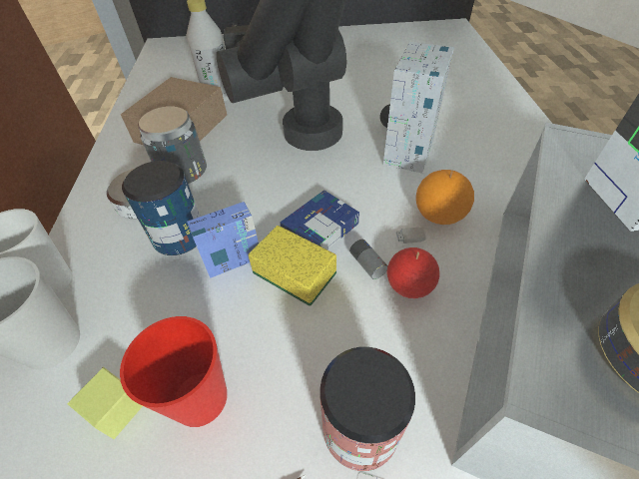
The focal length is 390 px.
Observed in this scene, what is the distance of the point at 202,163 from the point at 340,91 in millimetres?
346

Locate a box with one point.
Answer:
[415, 105]

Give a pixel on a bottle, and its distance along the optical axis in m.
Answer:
(205, 44), 0.704 m

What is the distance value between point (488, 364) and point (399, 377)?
0.526ft

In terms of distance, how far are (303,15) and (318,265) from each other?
0.321 meters

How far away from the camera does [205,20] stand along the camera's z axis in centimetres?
69.0

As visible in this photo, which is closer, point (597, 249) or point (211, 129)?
point (597, 249)

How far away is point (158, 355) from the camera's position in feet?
1.218

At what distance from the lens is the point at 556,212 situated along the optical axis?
362mm

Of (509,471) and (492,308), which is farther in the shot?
(492,308)

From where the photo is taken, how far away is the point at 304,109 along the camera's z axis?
63.9 centimetres

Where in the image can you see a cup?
(33, 246)

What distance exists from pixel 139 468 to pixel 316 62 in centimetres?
54.2

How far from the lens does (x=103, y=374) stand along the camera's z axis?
1.261 feet

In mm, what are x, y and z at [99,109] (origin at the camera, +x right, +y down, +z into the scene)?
(-1100, -651, 1946)

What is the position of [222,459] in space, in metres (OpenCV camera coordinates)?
(-0.093, 0.209, 0.370)

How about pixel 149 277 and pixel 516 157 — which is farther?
pixel 516 157

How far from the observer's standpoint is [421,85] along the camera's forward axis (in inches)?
20.68

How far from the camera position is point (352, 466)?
13.65 inches

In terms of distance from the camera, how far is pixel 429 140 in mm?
581

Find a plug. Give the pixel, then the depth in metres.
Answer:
(411, 235), 0.533 metres
